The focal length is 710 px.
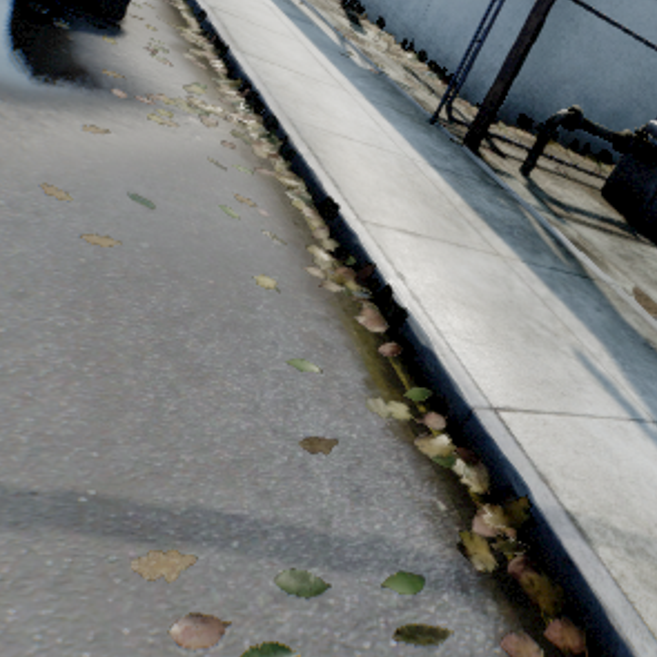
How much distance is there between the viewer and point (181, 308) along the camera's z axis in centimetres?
358

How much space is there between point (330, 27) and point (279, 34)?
116 inches

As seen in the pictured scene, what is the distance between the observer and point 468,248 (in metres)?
5.43

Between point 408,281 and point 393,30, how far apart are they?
1122cm

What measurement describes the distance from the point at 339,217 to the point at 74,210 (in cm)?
173

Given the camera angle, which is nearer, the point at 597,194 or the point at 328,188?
the point at 328,188

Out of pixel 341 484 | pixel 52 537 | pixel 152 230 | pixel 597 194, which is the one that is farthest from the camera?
pixel 597 194

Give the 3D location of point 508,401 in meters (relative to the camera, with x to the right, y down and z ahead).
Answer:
(0.96, 0.37, 3.68)

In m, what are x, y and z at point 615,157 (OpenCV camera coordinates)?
(5.42, -3.24, 12.52)

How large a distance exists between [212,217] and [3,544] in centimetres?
262

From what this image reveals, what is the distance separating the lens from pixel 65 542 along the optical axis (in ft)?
7.69

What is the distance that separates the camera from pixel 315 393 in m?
3.44

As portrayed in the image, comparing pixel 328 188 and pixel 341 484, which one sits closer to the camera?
pixel 341 484

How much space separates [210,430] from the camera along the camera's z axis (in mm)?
2967

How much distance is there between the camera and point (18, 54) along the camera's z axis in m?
5.45

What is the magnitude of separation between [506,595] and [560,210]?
19.5 ft

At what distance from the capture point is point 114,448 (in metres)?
2.71

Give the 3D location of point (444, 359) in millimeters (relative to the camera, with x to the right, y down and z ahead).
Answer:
(632, 153, 3779)

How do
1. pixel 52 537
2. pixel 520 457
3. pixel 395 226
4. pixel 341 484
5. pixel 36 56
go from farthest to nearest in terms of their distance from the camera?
1. pixel 36 56
2. pixel 395 226
3. pixel 520 457
4. pixel 341 484
5. pixel 52 537

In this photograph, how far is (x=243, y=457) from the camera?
2917 millimetres

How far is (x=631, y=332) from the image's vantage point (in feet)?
17.7

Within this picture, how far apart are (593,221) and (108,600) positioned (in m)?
7.36

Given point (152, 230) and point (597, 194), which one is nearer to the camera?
point (152, 230)
